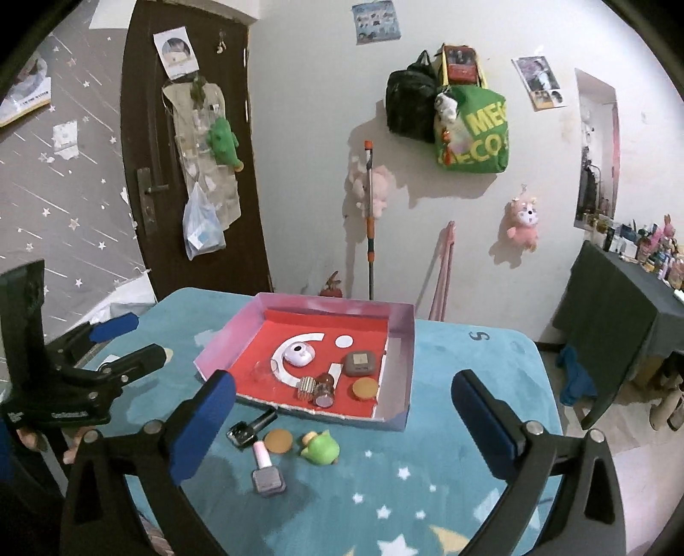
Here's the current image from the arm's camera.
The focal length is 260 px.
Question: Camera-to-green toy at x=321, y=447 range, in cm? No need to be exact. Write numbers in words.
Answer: twenty-seven centimetres

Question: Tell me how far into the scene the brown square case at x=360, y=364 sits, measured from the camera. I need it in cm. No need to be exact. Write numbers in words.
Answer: forty centimetres

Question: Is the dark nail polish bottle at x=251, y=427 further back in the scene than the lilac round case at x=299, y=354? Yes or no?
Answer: no

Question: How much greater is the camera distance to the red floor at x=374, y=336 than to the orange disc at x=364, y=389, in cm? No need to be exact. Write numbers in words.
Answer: twelve centimetres

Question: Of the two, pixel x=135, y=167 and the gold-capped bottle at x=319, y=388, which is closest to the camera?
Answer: the gold-capped bottle at x=319, y=388

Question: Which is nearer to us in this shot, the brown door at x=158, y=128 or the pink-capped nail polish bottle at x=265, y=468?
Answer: the pink-capped nail polish bottle

